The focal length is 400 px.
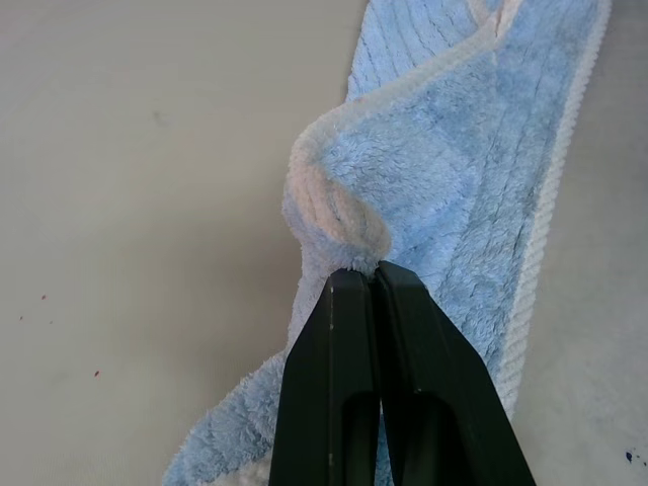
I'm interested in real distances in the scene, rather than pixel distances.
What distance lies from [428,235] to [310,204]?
0.127 ft

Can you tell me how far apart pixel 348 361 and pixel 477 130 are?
0.315 feet

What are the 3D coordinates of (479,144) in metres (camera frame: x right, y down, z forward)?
(0.049, -0.032, 0.126)

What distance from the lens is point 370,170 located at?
4.25 inches

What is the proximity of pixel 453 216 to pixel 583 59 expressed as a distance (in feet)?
0.278

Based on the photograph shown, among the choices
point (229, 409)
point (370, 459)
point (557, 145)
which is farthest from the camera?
point (557, 145)

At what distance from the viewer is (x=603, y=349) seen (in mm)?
111

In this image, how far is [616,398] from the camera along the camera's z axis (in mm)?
108

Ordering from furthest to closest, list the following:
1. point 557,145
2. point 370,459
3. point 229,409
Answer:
point 557,145 → point 229,409 → point 370,459

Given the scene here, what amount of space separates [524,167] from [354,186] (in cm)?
6.0

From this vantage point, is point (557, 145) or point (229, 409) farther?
point (557, 145)

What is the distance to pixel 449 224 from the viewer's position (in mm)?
116

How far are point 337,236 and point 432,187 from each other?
0.135 feet

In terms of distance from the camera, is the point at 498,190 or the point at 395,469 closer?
the point at 395,469

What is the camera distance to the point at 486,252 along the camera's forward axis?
0.373 ft

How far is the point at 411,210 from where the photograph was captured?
0.111 meters

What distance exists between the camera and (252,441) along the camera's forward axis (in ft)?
0.278

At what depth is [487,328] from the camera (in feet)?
0.343

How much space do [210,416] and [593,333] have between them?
0.106m

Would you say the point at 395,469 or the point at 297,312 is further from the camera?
the point at 297,312

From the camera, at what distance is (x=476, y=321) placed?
10.5 centimetres

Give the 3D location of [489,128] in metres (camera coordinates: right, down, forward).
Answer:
(0.054, -0.038, 0.129)

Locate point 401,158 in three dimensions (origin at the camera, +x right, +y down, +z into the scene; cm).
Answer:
(2.2, -2.5, 11.3)
